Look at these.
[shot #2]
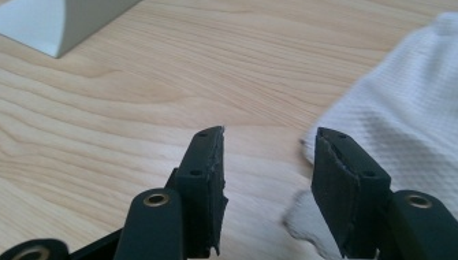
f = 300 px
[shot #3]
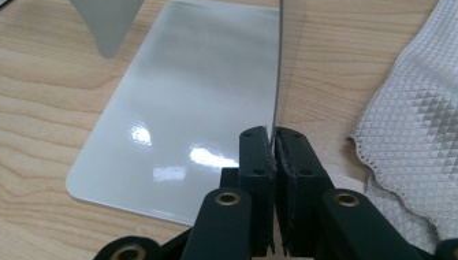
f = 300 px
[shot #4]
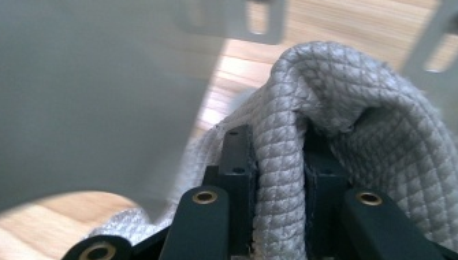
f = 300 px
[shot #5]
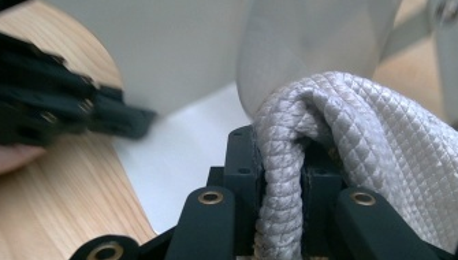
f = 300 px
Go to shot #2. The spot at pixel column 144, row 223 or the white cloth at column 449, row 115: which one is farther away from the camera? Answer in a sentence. Depth comparison of the spot at pixel column 144, row 223 and the white cloth at column 449, row 115: the farther is the white cloth at column 449, row 115.
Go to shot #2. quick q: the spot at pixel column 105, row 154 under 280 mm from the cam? yes
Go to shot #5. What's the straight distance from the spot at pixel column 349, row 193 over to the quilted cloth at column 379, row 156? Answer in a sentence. The 3D distance between the spot at pixel column 349, row 193 and the quilted cloth at column 379, row 156 comes to 17 mm.
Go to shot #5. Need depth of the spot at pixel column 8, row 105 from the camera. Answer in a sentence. In camera coordinates, the spot at pixel column 8, row 105 has a depth of 158 mm.
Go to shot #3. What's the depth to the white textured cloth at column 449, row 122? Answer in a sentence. The white textured cloth at column 449, row 122 lies at roughly 110 mm from the camera.
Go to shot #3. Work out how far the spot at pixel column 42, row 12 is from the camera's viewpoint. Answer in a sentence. Measured from the camera, the spot at pixel column 42, row 12 is 208 mm away.
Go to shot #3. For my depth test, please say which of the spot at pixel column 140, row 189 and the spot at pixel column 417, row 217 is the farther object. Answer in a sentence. Of the spot at pixel column 140, row 189 and the spot at pixel column 417, row 217, the more remote from the camera is the spot at pixel column 140, row 189.
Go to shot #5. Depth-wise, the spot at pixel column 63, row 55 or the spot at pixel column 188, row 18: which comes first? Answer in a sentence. Between the spot at pixel column 63, row 55 and the spot at pixel column 188, row 18, the one that comes first in depth is the spot at pixel column 188, row 18.
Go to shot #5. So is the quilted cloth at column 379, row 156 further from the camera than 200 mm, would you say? no
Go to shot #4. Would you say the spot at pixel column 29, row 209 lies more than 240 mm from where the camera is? no
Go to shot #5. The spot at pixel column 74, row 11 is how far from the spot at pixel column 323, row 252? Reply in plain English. Straight-line distance, the spot at pixel column 323, row 252 to the spot at pixel column 74, row 11: 158 mm.
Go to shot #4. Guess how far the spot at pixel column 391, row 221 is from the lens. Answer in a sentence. The spot at pixel column 391, row 221 lies at roughly 59 mm from the camera.
